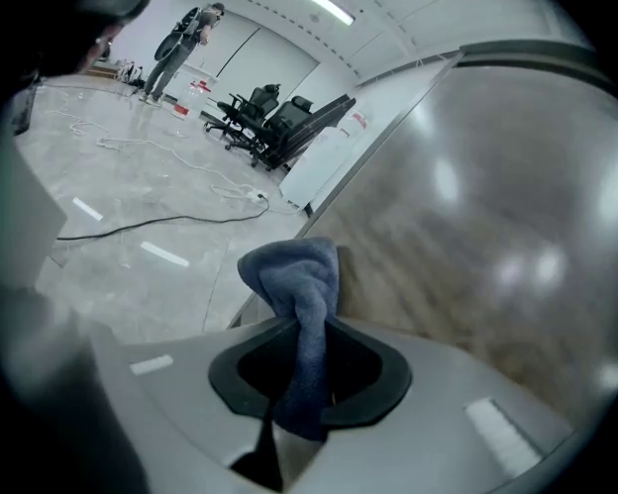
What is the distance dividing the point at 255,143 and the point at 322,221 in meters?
1.937

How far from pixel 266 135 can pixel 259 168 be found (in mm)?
403

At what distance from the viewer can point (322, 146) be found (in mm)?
1141

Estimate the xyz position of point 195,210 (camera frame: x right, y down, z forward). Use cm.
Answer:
(-47.7, -15.1, 53.2)

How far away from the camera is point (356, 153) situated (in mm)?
1210

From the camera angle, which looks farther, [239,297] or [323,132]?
[323,132]

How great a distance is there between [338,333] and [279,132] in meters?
2.077

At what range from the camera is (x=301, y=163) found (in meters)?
1.303

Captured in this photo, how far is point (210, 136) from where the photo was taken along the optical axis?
1380 mm

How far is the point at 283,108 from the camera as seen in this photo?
1521mm

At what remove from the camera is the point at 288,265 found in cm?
11.8

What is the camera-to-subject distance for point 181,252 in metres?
0.383

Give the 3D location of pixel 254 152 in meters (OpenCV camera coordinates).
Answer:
(-0.660, -1.110, 1.534)

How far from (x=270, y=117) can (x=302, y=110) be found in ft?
1.396

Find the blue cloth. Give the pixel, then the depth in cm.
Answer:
(297,291), 10.3 cm

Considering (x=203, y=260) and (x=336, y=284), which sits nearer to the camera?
(x=336, y=284)

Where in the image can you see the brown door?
(469,222)

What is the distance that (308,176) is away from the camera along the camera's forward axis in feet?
4.248

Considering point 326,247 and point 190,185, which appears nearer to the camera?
point 326,247
